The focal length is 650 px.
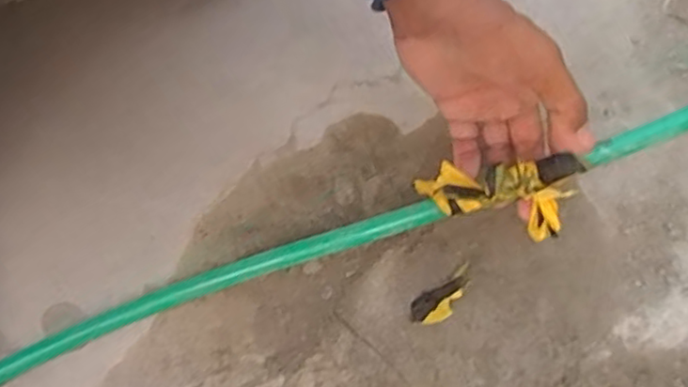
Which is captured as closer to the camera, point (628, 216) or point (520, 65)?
point (520, 65)

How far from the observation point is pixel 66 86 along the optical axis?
1.825ft

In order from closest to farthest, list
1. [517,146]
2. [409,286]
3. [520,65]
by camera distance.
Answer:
[520,65] → [517,146] → [409,286]

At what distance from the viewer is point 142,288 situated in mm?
522

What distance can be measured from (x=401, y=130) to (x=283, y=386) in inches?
9.20

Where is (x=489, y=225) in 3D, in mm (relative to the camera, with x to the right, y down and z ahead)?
(120, 27, 539)

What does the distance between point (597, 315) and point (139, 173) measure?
15.63 inches

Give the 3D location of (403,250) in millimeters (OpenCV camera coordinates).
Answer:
(49, 47, 538)

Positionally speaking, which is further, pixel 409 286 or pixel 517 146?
pixel 409 286

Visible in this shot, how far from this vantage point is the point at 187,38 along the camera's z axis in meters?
0.575

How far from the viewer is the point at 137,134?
1.818 ft

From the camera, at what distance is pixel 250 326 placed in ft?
1.705

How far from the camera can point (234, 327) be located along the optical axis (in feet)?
1.702

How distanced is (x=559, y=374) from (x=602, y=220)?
0.134 metres

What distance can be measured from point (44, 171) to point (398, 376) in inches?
13.25

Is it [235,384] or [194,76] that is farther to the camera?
[194,76]

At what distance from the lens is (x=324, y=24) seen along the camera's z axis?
58.1 cm

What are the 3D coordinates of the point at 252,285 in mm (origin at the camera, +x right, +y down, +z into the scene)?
(-74, 74, 525)

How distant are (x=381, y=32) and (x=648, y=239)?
288mm

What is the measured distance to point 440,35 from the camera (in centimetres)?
40.1

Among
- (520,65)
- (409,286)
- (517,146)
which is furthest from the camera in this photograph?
(409,286)

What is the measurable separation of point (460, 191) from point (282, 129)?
0.179 meters

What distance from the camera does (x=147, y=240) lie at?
21.04 inches
